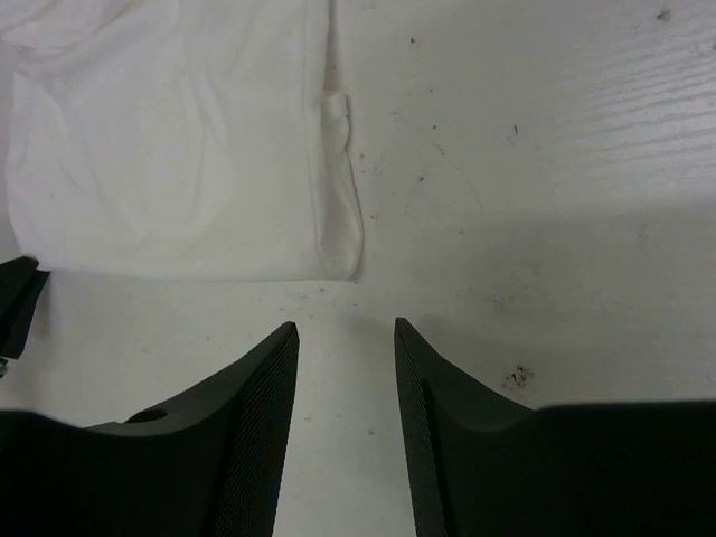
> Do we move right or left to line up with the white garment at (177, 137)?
left
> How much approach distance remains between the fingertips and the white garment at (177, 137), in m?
0.125 meters
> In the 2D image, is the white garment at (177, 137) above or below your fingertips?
above
